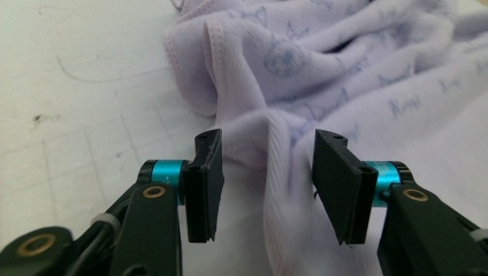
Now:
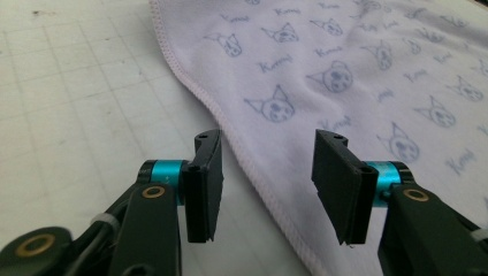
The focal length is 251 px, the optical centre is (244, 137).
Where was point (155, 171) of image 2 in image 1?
on the gripper
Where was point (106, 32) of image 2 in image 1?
[118, 142]
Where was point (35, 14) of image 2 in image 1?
[36, 120]
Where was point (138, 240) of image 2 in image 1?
on the gripper
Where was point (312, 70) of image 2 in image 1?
hidden
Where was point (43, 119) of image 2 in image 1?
out of view
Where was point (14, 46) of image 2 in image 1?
[5, 179]
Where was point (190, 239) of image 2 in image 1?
on the gripper
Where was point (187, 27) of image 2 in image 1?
hidden
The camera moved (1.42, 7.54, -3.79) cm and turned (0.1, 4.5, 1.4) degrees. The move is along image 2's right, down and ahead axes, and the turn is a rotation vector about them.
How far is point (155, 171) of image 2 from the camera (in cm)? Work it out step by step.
In image 1: it moves with the camera, so can't triangulate
Depth ~ 7.6 cm
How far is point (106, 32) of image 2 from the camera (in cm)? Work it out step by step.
In image 1: (118, 142)
Lens distortion: small
Without the rotation = (118, 142) rotated by (-0.1, -4.5, -1.4) degrees = (92, 146)
Parallax in y = 146 - 32 = 114 px
Pixels from centre = 146 - 137 = 9 px
Depth = (focal length * move down - pixels from centre * move ahead) / parallax = (251 * 7.54 - 9 * (-3.79)) / 114 = (1892.54 - (-34.11)) / 114 = 1926.65 / 114 = 16.9 cm
